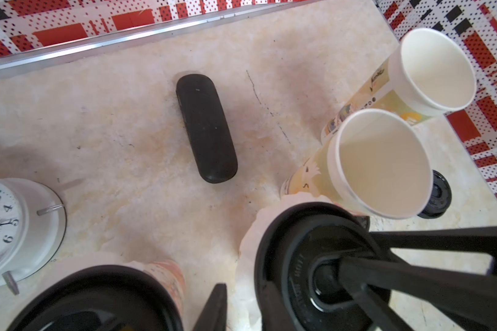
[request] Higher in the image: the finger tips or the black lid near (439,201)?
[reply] the black lid near (439,201)
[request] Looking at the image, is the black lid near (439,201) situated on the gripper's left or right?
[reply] right
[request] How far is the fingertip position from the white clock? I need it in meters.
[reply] 0.277
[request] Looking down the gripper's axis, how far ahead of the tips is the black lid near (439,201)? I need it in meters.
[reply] 0.237
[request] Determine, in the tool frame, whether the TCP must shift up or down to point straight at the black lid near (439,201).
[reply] down
